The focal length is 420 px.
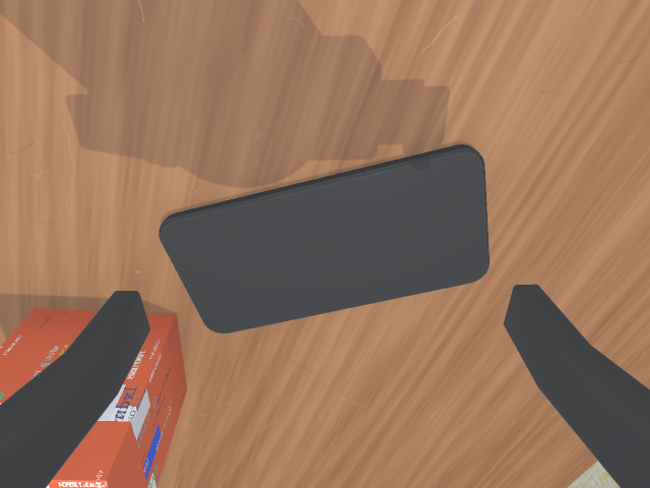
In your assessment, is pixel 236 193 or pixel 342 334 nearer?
pixel 236 193

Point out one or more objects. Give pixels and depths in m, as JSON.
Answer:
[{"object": "phone", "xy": [334, 241], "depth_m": 0.201}, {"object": "box", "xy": [132, 415], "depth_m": 0.176}]

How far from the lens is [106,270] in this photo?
0.709ft

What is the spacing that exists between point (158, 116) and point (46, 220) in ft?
0.26

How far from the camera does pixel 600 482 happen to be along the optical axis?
569 millimetres

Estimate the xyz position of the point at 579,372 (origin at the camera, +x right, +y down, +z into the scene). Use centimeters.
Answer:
(5.2, 2.6, 8.5)

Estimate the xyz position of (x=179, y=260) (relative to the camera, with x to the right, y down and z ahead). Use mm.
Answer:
(-72, 8, 204)

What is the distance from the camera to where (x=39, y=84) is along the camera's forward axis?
6.65 inches

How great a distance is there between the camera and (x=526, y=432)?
0.30m

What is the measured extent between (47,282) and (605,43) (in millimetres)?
282

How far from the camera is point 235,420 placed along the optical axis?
0.28 m

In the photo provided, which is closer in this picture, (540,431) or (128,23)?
(128,23)

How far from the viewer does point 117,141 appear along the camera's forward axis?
0.596 feet

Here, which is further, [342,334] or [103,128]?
[342,334]

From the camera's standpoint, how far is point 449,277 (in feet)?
0.70

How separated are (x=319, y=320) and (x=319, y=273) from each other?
39 mm

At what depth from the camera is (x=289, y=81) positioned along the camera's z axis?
171 mm

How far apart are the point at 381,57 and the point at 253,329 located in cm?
15.8
